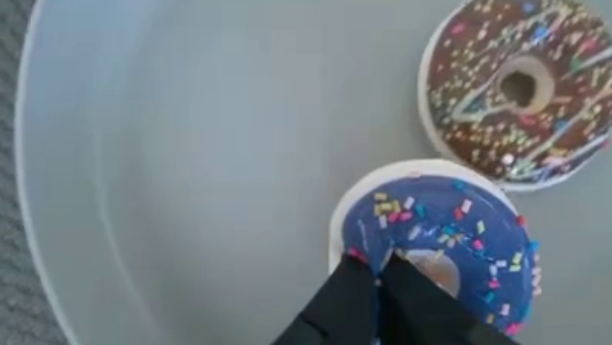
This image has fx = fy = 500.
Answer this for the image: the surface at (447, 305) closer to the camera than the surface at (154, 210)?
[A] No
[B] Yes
B
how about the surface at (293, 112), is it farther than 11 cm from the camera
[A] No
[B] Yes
B
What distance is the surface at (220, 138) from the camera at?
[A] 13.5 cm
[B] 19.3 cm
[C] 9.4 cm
A
